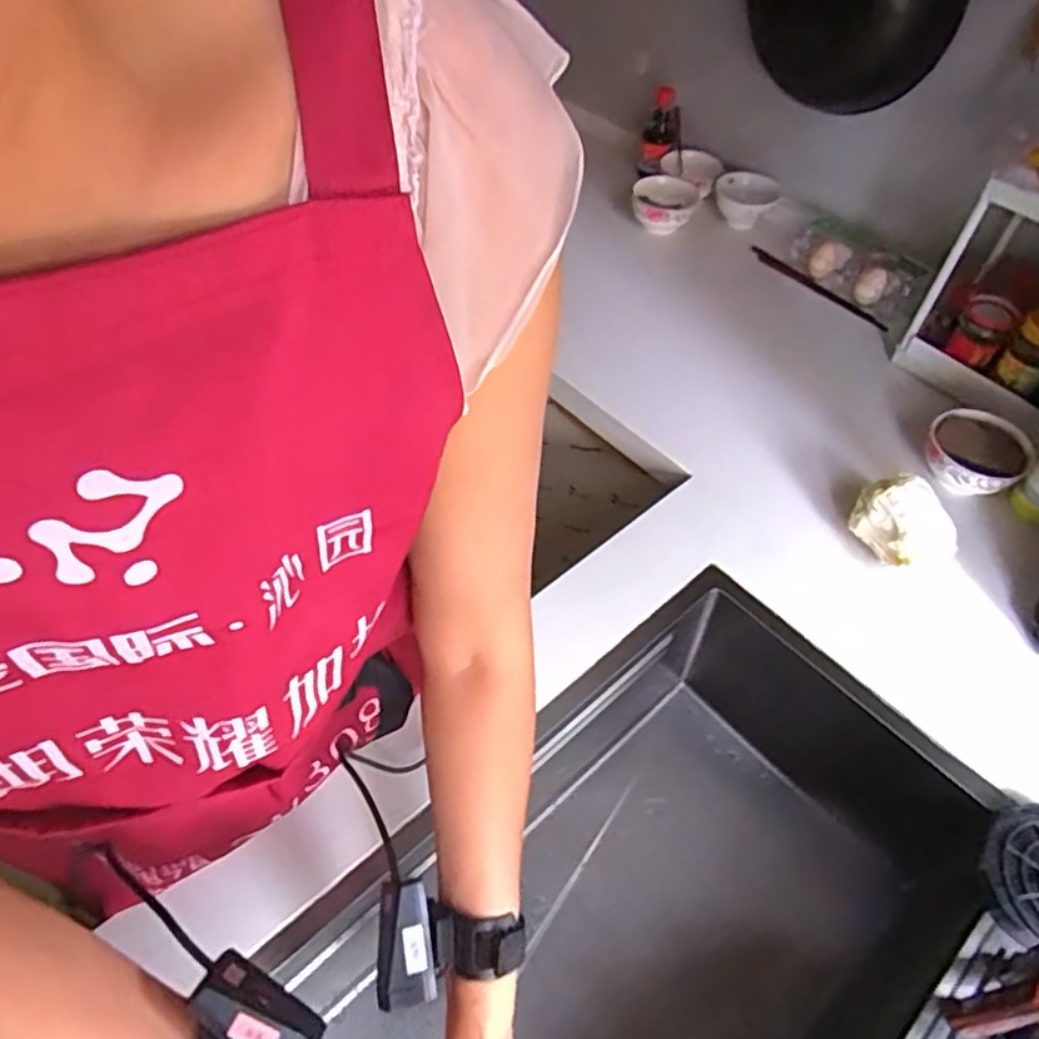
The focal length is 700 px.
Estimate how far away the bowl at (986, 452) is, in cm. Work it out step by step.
Endpoints: (924, 452), (1034, 452)
Actual span ≈ 13.9 cm
Span in the image = 1034 - 924 = 110 px
Distance = focal length × actual span / span in the image = 700 × 13.9 / 110 = 88.5 cm
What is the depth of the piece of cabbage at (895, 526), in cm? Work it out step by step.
Endpoints: (847, 528), (956, 529)
Actual span ≈ 12.3 cm
Span in the image = √((956 - 847)² + (529 - 528)²) = 109 px
Distance = focal length × actual span / span in the image = 700 × 12.3 / 109 = 79.0 cm
